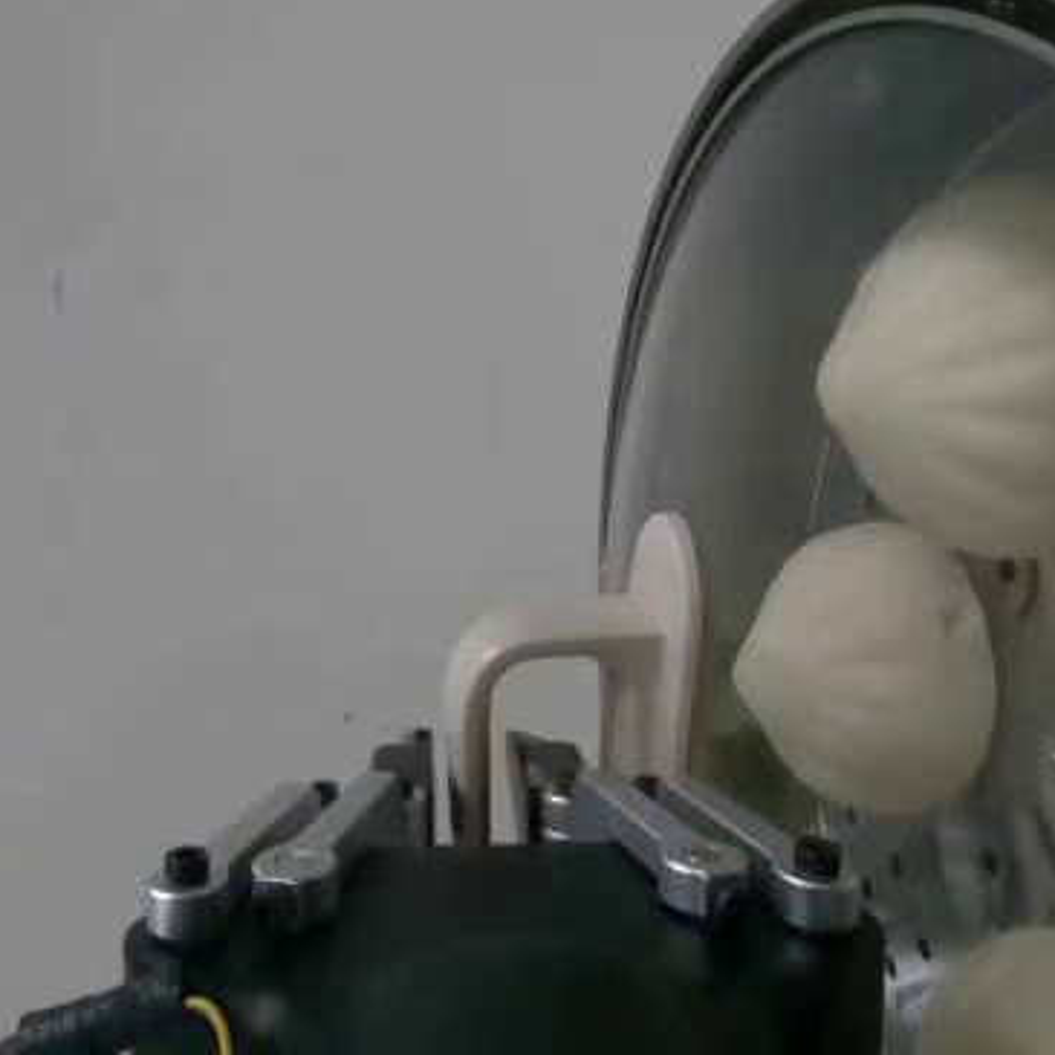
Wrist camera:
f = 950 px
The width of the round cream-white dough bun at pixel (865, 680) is 63 mm.
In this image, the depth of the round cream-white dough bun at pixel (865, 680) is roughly 230 mm.
